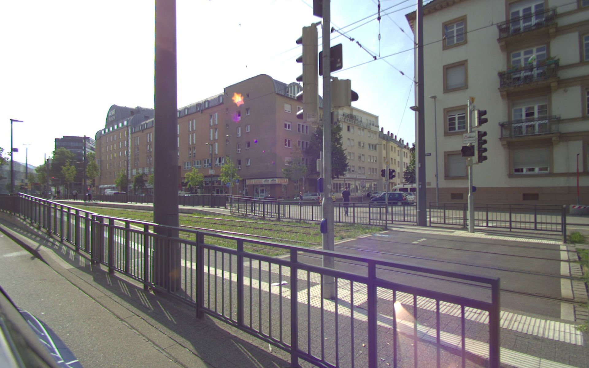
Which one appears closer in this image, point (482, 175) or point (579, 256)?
point (579, 256)

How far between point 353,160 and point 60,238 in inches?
2389

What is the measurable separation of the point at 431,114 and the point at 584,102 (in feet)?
27.8

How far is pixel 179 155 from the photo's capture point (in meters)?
66.4

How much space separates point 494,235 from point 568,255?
9.83 ft

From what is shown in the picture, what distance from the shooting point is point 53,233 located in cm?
837

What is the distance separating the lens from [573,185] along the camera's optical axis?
58.9 feet

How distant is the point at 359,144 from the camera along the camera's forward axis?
67830 millimetres

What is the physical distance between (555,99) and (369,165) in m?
52.0

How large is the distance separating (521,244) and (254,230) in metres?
8.36

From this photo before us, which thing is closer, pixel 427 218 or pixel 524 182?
pixel 427 218

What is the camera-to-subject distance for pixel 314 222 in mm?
13578

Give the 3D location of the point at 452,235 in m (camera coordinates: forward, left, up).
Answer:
(9.57, -5.07, -1.59)

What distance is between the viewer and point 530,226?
40.4ft

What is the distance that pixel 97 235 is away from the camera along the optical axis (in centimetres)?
877

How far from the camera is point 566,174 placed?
18.2m

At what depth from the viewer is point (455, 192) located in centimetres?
2220

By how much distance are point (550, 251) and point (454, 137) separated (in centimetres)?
1710

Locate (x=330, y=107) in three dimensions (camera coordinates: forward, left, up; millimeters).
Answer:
(4102, -538, 978)

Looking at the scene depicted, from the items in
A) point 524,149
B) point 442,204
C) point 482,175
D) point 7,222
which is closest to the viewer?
point 442,204

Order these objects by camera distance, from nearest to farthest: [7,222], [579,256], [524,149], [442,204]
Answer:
[579,256] < [442,204] < [7,222] < [524,149]

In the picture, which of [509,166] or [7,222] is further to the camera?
[509,166]

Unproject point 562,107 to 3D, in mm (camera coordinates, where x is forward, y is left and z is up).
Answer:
(18348, -16325, 4390)
